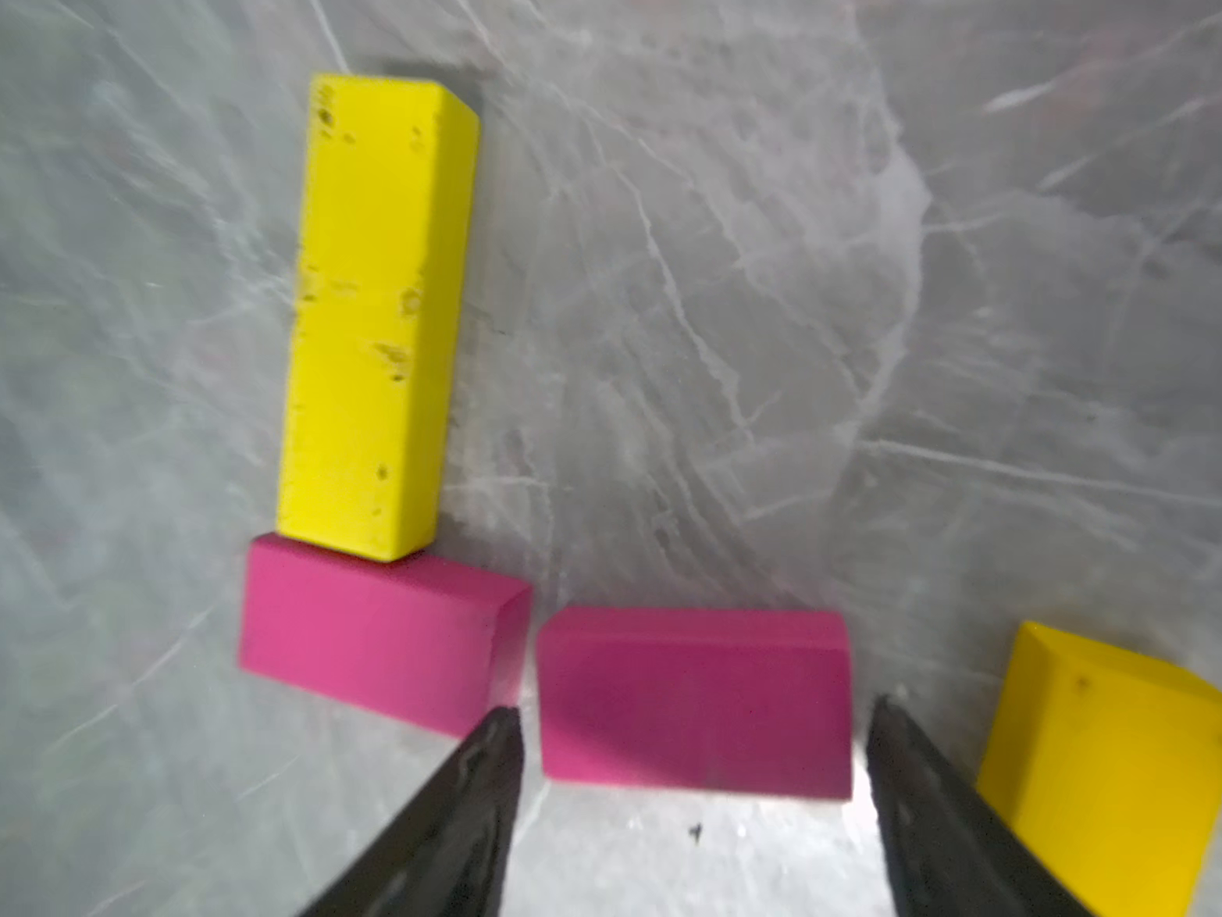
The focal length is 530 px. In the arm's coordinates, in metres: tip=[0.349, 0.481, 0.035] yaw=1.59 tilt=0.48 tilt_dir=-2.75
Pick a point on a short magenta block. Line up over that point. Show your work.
Short magenta block: pixel (692, 704)
Spot straight below the gripper: (676, 738)
Error right in the picture ≈ 0.003 m
Error up in the picture ≈ 0.007 m
Picture right, in the arm's axes = (cos(yaw), sin(yaw)) = (cos(1.59), sin(1.59)) = (-0.019, 1.000)
Picture up, in the arm's axes = (-sin(yaw), cos(yaw)) = (-1.000, -0.019)
Move = error right * picture right + error up * picture up = 0.003 * (-0.019, 1.000) + 0.007 * (-1.000, -0.019) = (-0.007, 0.003) m
Goal = tip + move = (0.349, 0.481) + (-0.007, 0.003) = (0.342, 0.484) m
Length of the move = sqrt((-0.007)^2 + 0.003^2) = 0.008 m
Lined up before the move (within 0.02 m)? 0.008 < 0.02, so yes
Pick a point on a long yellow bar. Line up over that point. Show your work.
Long yellow bar: pixel (372, 321)
Spot straight below the gripper: (676, 738)
Error right in the picture ≈ -0.064 m
Error up in the picture ≈ 0.072 m
Picture right, in the arm's axes = (cos(yaw), sin(yaw)) = (cos(1.59), sin(1.59)) = (-0.019, 1.000)
Picture up, in the arm's axes = (-sin(yaw), cos(yaw)) = (-1.000, -0.019)
Move = error right * picture right + error up * picture up = -0.064 * (-0.019, 1.000) + 0.072 * (-1.000, -0.019) = (-0.071, -0.065) m
Goal = tip + move = (0.349, 0.481) + (-0.071, -0.065) = (0.278, 0.416) m
Length of the move = sqrt((-0.071)^2 + (-0.065)^2) = 0.096 m
Lined up before the move (within 0.02 m)? 0.096 >= 0.02, so no
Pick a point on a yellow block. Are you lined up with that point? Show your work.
Yellow block: pixel (1106, 758)
Spot straight below the gripper: (676, 738)
Error right in the picture ≈ 0.071 m
Error up in the picture ≈ 0.002 m
Picture right, in the arm's axes = (cos(yaw), sin(yaw)) = (cos(1.59), sin(1.59)) = (-0.019, 1.000)
Picture up, in the arm's axes = (-sin(yaw), cos(yaw)) = (-1.000, -0.019)
Move = error right * picture right + error up * picture up = 0.071 * (-0.019, 1.000) + 0.002 * (-1.000, -0.019) = (-0.003, 0.071) m
Goal = tip + move = (0.349, 0.481) + (-0.003, 0.071) = (0.346, 0.552) m
Length of the move = sqrt((-0.003)^2 + 0.071^2) = 0.071 m
Lined up (within 0.02 m)? 0.071 >= 0.02, so no
